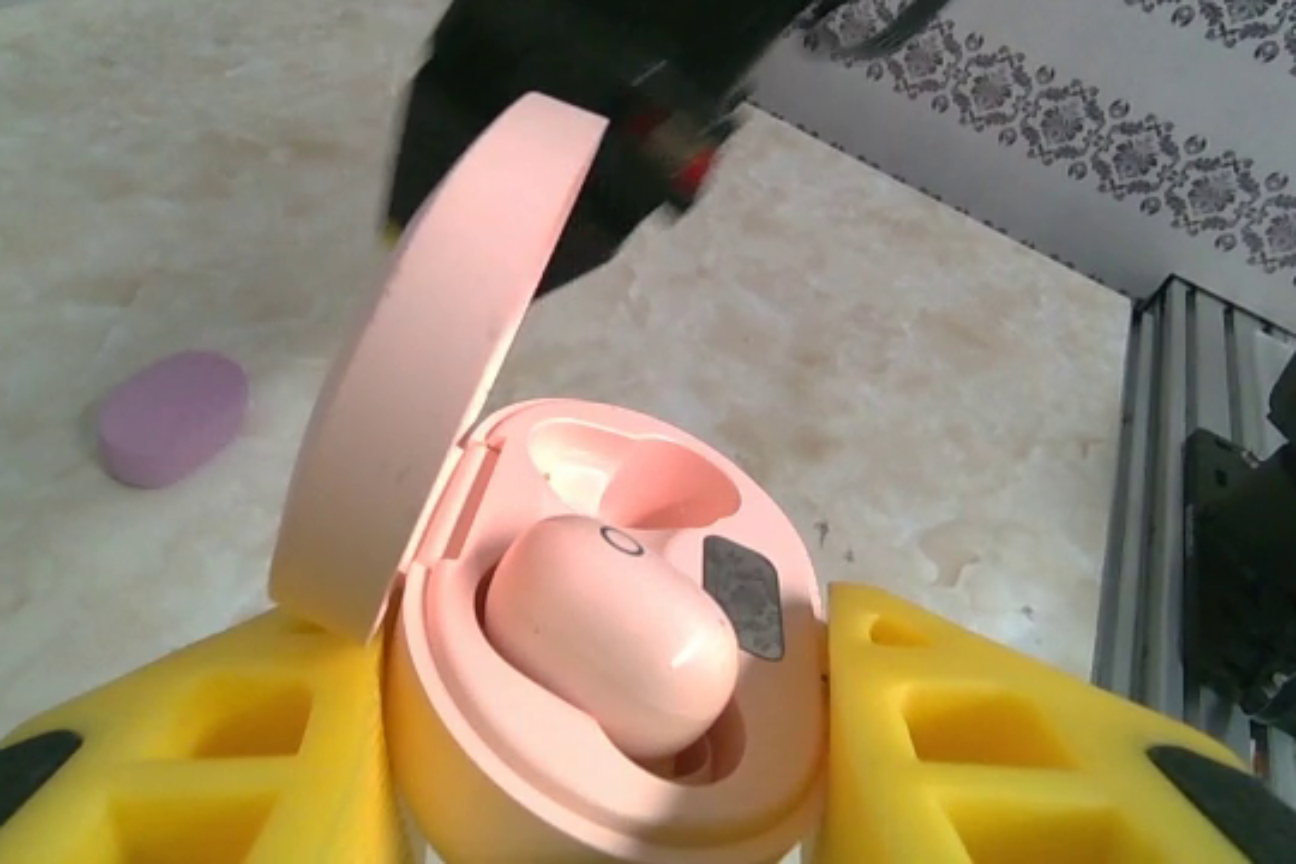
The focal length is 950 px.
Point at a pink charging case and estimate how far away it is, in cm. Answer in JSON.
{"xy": [572, 781], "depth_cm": 6.6}
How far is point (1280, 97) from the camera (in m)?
0.658
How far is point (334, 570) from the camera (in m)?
0.069
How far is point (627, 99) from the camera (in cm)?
18.1
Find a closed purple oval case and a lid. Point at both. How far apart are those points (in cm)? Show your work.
Closed purple oval case: pixel (169, 418), depth ~ 35.3 cm
Lid: pixel (452, 361), depth ~ 6.6 cm
Offset in the image plane ~ 15.8 cm
Depth offset = 35.3 - 6.6 = 28.7 cm
Total distance = sqrt(offset in the image plane**2 + depth offset**2) = sqrt(15.8**2 + 28.7**2) = 32.8 cm
